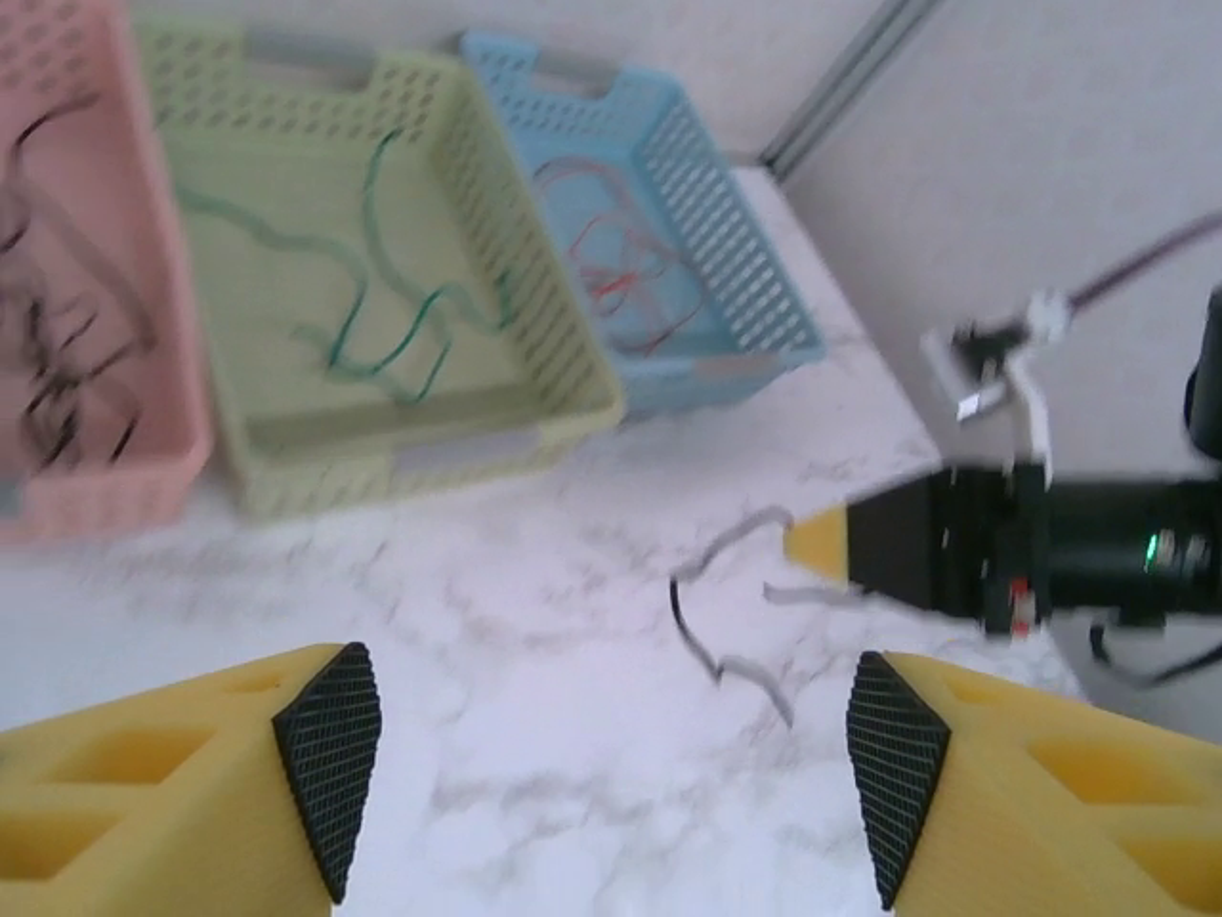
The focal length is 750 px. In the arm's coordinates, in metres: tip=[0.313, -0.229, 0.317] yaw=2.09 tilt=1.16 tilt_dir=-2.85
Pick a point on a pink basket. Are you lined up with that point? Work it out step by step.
Pink basket: pixel (104, 438)
Spot straight below the gripper: (285, 864)
Error right in the image ≈ -0.131 m
Error up in the image ≈ 0.176 m
Image right, in the arm's axes = (cos(yaw), sin(yaw)) = (cos(2.09), sin(2.09)) = (-0.496, 0.868)
Image up, in the arm's axes = (-sin(yaw), cos(yaw)) = (-0.868, -0.496)
Move = error right × image right + error up × image up = -0.131 × (-0.496, 0.868) + 0.176 × (-0.868, -0.496) = (-0.088, -0.201) m
Target = tip + move = (0.313, -0.229) + (-0.088, -0.201) = (0.225, -0.430) m
Distance to move = √((-0.088)² + (-0.201)²) = 0.219 m
Lined up (within 0.02 m)? 0.219 ≥ 0.02, so no
